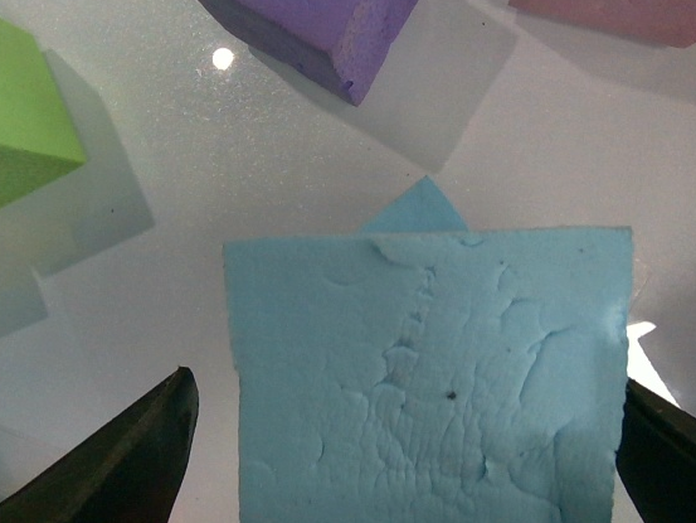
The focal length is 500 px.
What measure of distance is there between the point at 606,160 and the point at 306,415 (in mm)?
161

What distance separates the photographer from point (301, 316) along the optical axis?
76 millimetres

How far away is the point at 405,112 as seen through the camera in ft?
0.648

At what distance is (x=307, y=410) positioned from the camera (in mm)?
76

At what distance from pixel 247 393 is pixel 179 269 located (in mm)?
150

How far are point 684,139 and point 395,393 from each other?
0.167 metres

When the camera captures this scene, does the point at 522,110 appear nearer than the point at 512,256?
No

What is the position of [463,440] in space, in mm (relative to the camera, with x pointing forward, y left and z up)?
(73, -17, -27)

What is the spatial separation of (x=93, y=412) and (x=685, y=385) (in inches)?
9.59

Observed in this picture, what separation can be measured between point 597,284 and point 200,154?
0.582 ft

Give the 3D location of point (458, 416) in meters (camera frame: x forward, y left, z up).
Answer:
(0.073, -0.016, -0.023)

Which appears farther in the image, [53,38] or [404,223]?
[53,38]

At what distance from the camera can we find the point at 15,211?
22.4 cm

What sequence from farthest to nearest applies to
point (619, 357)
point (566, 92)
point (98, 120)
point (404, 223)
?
point (98, 120) > point (566, 92) > point (404, 223) > point (619, 357)

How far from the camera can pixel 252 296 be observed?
0.077 m

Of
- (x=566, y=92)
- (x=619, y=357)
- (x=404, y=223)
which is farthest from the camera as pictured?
(x=566, y=92)

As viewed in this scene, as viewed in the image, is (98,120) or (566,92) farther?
(98,120)

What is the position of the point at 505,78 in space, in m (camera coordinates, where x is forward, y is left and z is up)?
(0.191, -0.059, 0.068)

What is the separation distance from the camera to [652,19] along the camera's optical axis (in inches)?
6.41

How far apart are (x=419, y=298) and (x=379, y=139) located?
0.136m

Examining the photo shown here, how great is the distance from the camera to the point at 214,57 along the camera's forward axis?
0.209 metres

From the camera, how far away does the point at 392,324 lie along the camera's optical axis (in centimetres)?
7.4

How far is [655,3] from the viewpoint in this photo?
15.4cm
